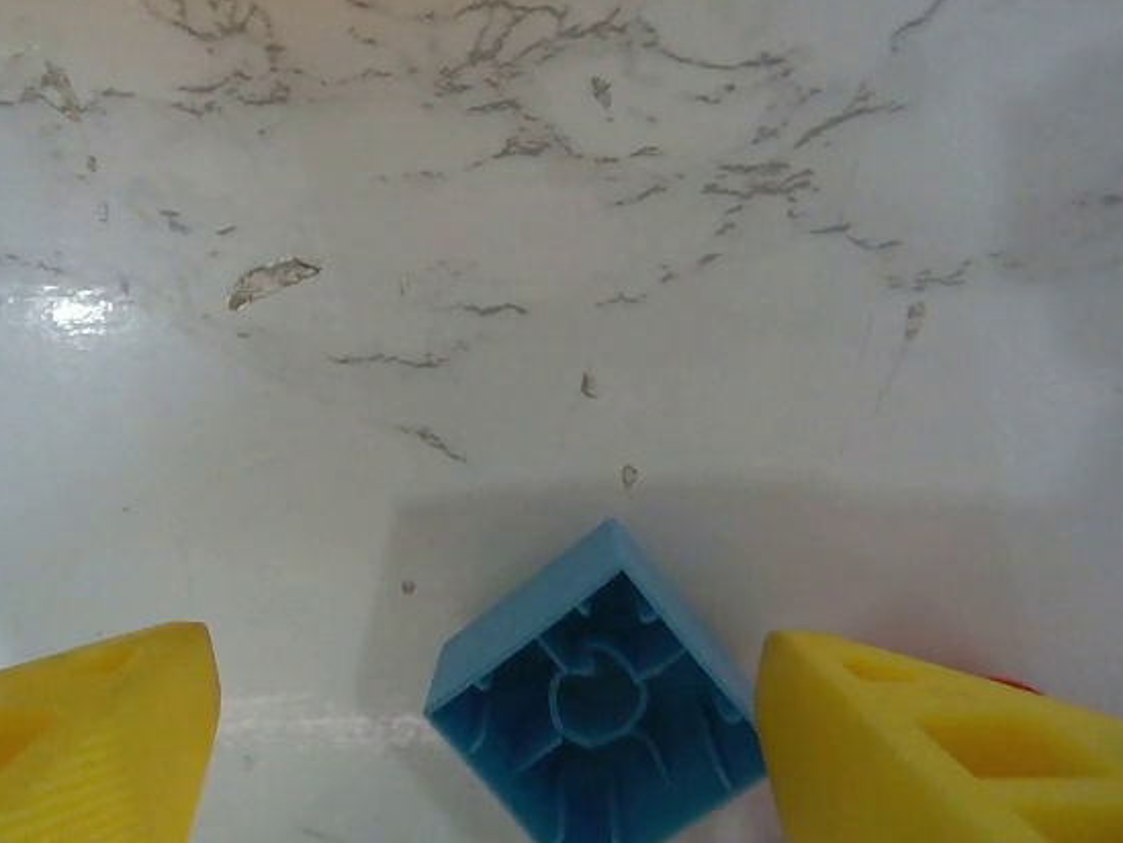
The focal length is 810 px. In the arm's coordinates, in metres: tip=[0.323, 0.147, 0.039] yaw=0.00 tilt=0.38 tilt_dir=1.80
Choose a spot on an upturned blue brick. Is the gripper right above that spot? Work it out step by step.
Upturned blue brick: at (590, 700)
Going straight down, the gripper lands at: (495, 632)
Error right in the picture ≈ 0.012 m
Error up in the picture ≈ -0.010 m
Picture right, in the arm's axes = (cos(yaw), sin(yaw)) = (cos(0.00), sin(0.00)) = (1.000, 0.000)
Picture up, in the arm's axes = (-sin(yaw), cos(yaw)) = (0.000, 1.000)
Move = error right * picture right + error up * picture up = 0.012 * (1.000, 0.000) + (-0.010) * (0.000, 1.000) = (0.012, -0.010) m
Target = tip + move = (0.323, 0.147) + (0.012, -0.010) = (0.335, 0.137) m
Distance to move = sqrt(0.012^2 + (-0.010)^2) = 0.016 m
Lined up (within 0.02 m)? 0.016 < 0.02, so yes
